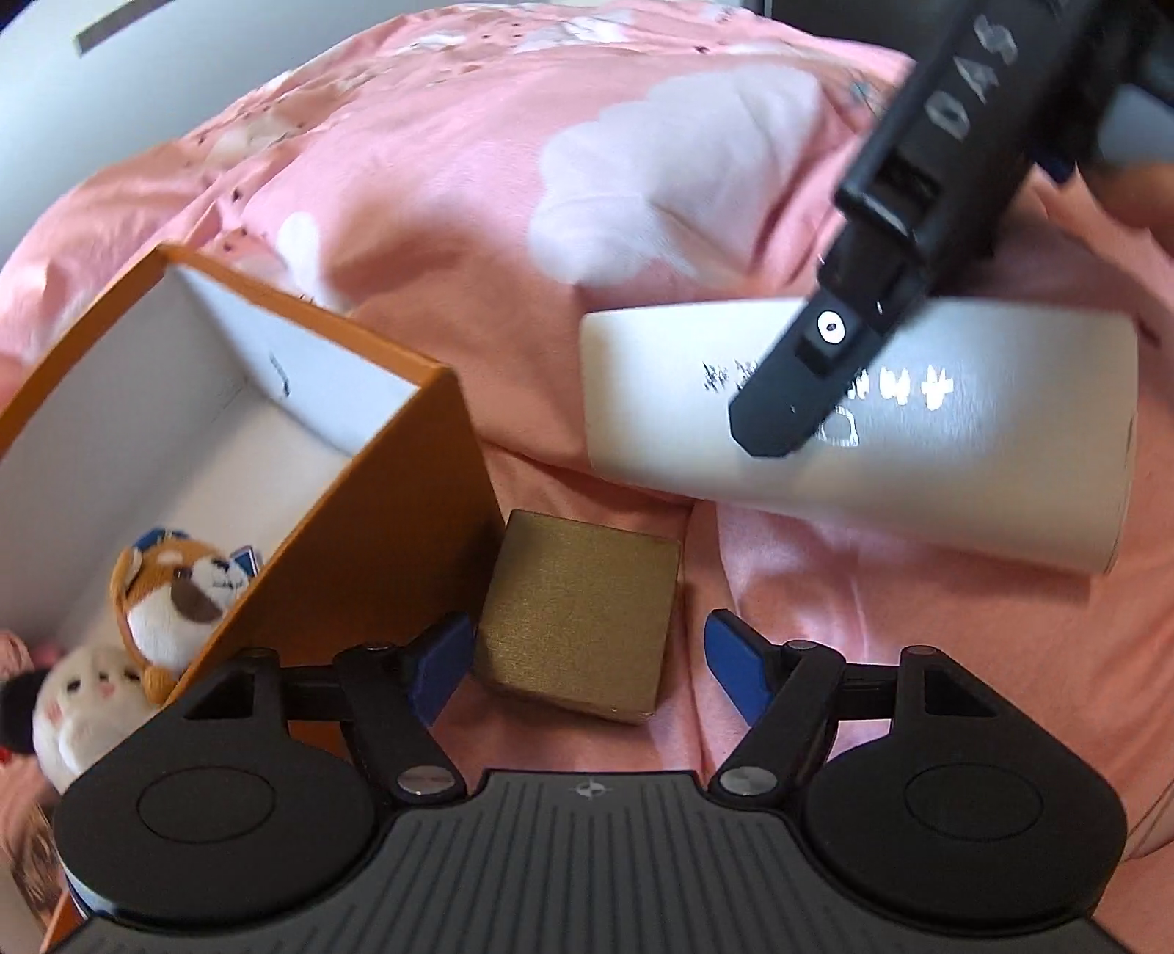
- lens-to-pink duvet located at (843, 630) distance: 15.0 centimeters
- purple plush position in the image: Not in frame
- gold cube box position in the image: (579, 613)
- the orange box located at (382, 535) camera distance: 13.4 centimeters
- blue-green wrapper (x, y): Not in view
